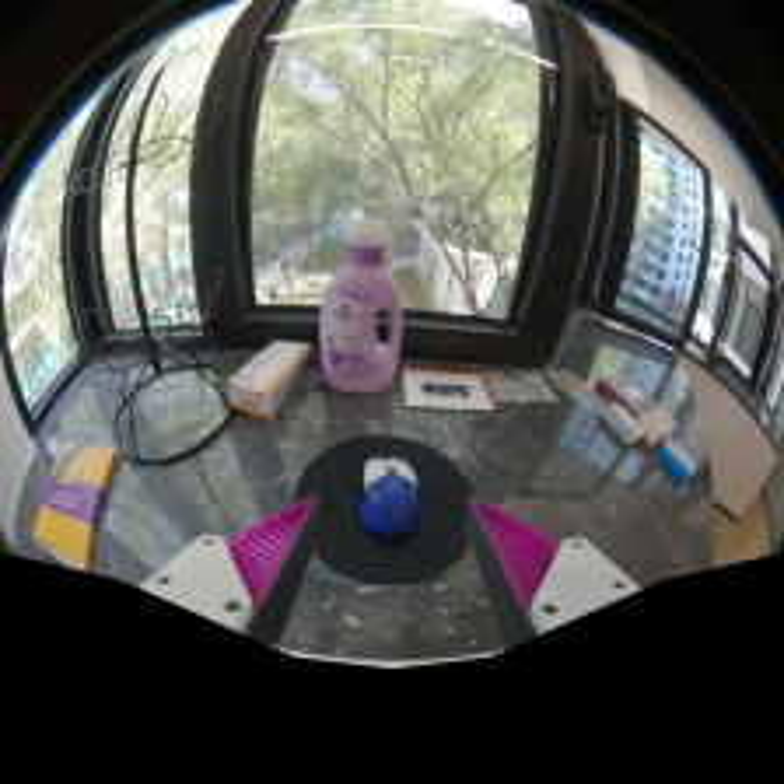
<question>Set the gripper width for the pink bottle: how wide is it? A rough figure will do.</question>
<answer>115 mm</answer>
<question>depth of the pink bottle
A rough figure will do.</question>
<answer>470 mm</answer>
